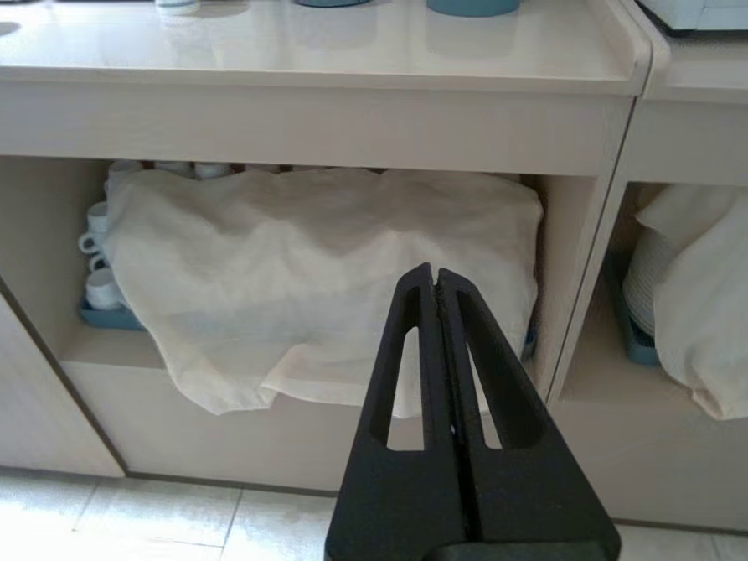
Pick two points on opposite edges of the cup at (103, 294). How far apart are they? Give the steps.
Physical size: about 7.4 cm
Endpoints: (93, 271), (110, 310)
Size in pixels = sqrt((110 - 93)^2 + (310 - 271)^2) = 43 px
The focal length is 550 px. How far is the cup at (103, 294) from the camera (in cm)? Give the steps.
Depth = focal length * physical size / size in pixels = 550 * 7.4 / 43 = 94.7 cm
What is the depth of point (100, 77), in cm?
56.4
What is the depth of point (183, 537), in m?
1.101
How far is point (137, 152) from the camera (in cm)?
62.5
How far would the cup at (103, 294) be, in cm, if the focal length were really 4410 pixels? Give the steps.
Depth = focal length * physical size / size in pixels = 4410 * 7.4 / 43 = 758.9 cm
